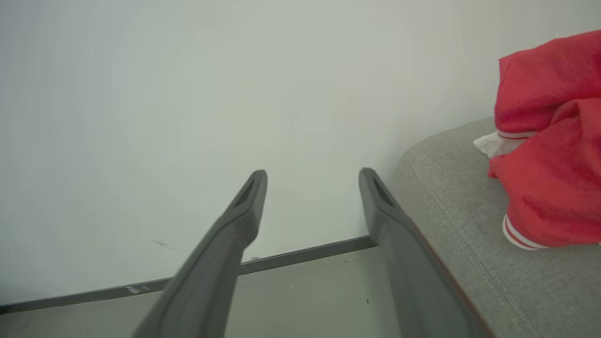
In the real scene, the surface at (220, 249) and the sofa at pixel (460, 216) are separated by 23.1 cm, point to point.
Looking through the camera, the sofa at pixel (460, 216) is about 21.8 cm away.
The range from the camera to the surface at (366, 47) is 31.1 cm.
